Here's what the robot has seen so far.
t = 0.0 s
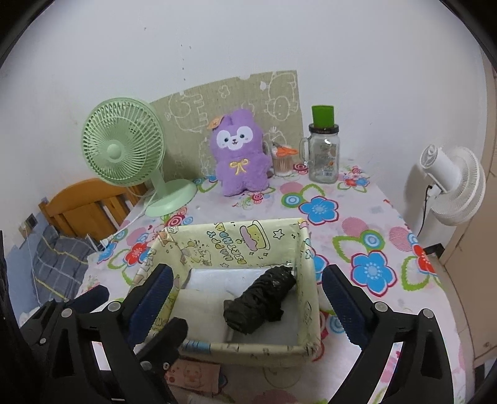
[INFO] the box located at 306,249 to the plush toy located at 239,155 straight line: 312 mm
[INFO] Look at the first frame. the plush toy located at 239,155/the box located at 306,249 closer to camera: The box
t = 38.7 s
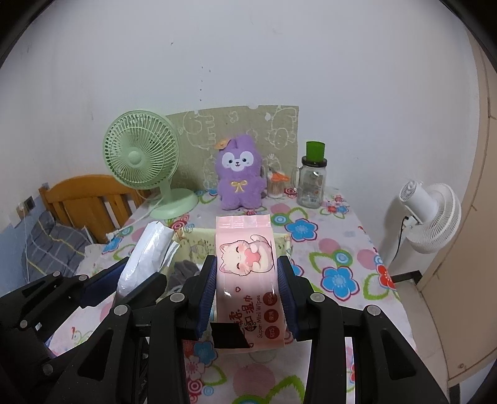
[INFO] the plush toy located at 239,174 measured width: 124 mm
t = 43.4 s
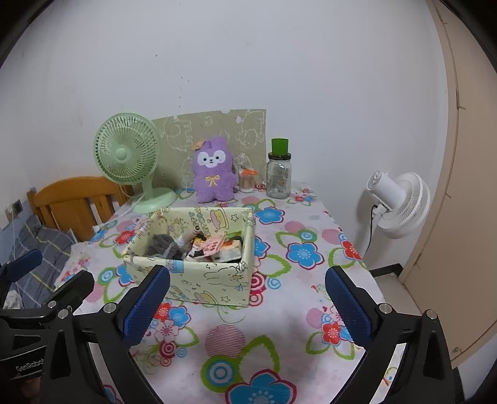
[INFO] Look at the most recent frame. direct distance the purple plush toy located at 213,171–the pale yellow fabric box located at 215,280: 404 mm
